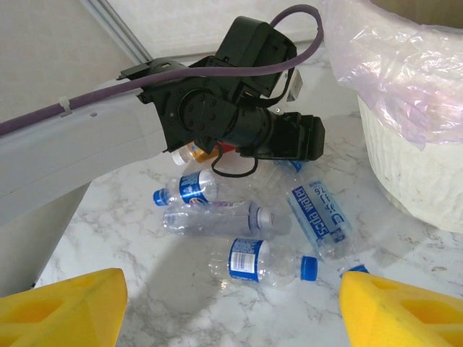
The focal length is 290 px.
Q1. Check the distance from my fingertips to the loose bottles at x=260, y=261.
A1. My estimate: 0.292 meters.

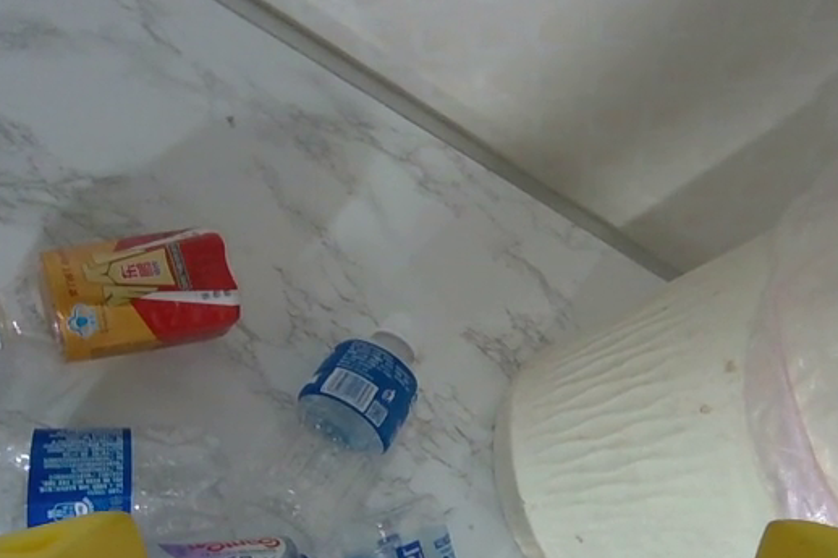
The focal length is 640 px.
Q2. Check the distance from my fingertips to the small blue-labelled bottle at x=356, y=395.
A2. My estimate: 0.277 meters.

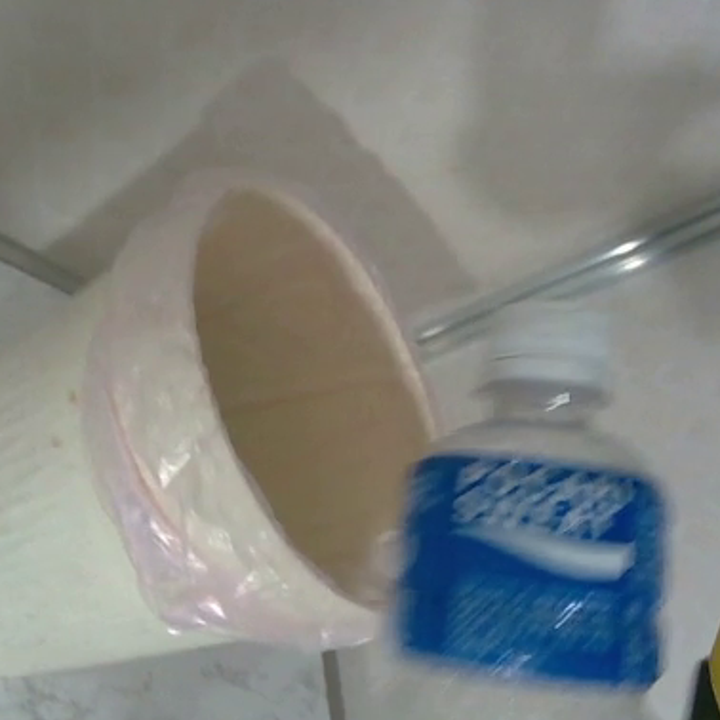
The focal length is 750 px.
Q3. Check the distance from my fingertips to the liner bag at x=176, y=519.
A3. My estimate: 0.240 meters.

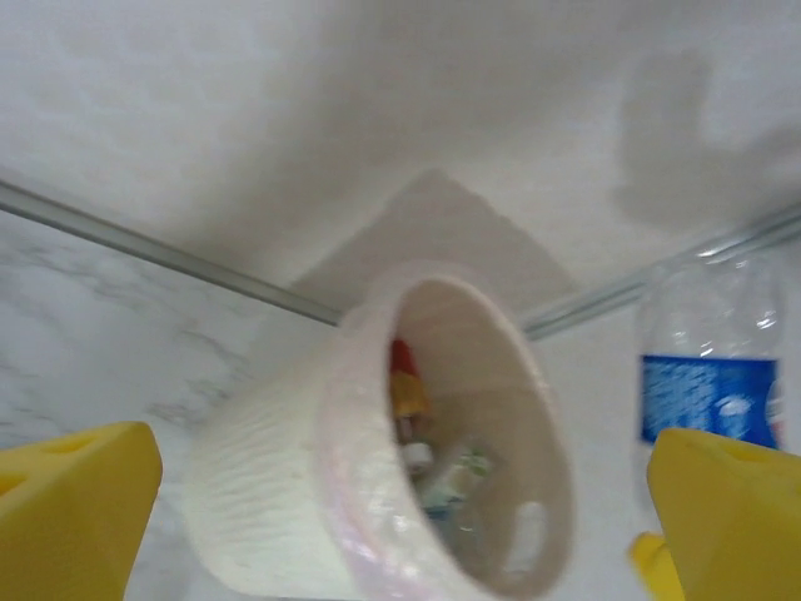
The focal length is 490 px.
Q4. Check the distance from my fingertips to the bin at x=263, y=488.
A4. My estimate: 0.326 meters.

